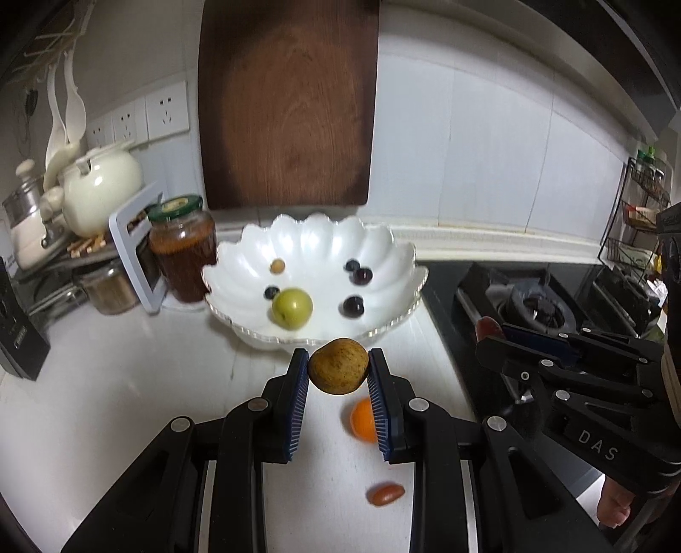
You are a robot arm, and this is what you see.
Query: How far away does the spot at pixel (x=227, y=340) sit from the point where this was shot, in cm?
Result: 30.9 cm.
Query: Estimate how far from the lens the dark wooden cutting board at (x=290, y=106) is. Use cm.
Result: 31.0 cm.
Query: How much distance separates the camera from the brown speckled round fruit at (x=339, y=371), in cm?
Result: 10.5 cm.
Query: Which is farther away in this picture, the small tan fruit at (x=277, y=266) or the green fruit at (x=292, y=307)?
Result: The small tan fruit.
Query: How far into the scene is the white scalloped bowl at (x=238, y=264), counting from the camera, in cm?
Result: 37.1 cm.
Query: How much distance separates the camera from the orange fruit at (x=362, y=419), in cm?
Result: 20.4 cm.
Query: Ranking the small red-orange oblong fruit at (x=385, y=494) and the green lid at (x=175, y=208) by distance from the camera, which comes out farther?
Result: The green lid.
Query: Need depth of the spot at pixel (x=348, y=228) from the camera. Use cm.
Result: 43.6 cm.
